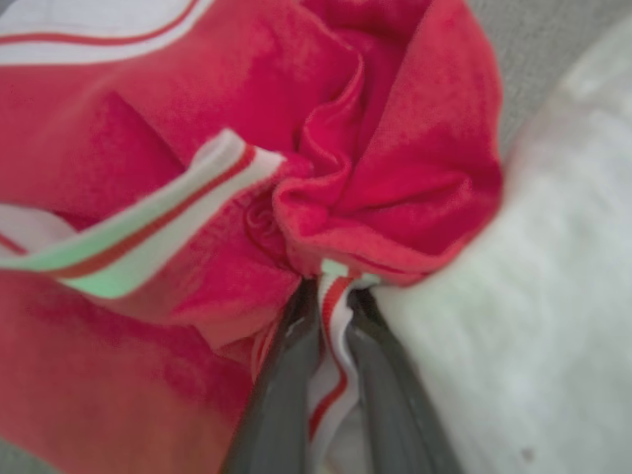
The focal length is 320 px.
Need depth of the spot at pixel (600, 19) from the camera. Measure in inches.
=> That's 4.6 inches.
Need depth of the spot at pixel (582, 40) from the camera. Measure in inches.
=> That's 4.5 inches.
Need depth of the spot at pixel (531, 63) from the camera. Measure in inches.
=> That's 4.5 inches.
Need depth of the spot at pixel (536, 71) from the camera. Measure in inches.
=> That's 4.5 inches.
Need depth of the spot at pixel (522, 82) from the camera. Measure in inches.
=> That's 4.4 inches.
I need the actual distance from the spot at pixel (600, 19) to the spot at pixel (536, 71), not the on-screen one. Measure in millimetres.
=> I'd say 41 millimetres.
